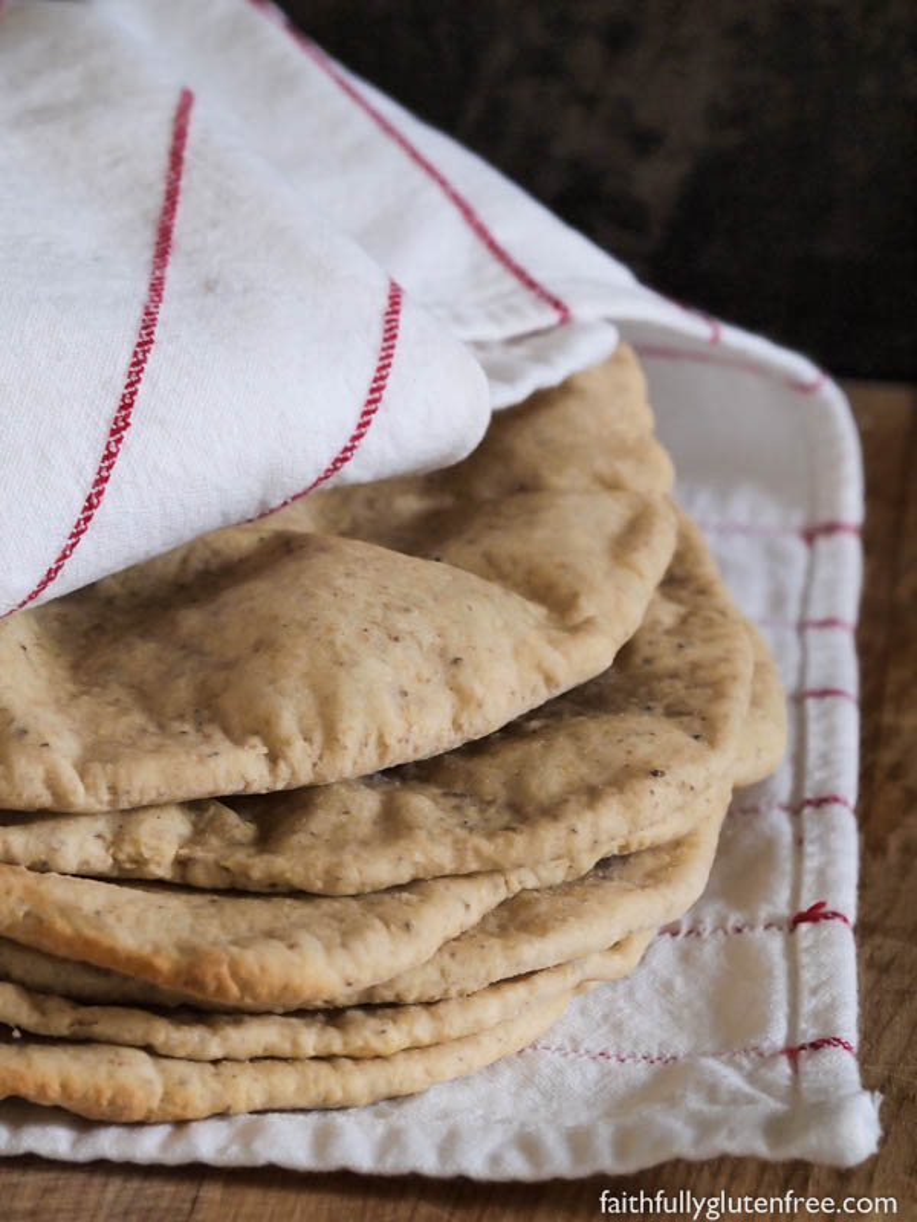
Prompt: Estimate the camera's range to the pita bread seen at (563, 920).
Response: about 45.5 cm

